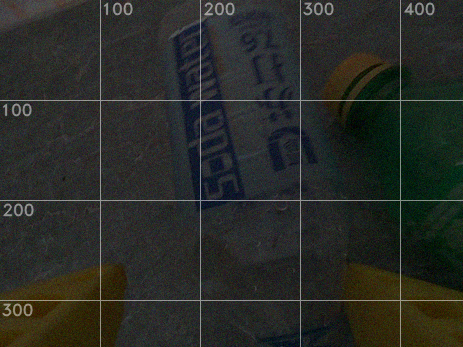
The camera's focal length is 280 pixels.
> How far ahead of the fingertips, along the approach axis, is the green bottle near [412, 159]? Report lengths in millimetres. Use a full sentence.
The forward distance from the fingertips along the gripper's pointing direction to the green bottle near [412, 159] is 10 millimetres.
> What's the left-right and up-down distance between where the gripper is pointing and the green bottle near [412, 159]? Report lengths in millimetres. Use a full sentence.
In the plane at right angles to the fingers, the tool must move to align with the green bottle near [412, 159] by 54 millimetres right and 38 millimetres up.
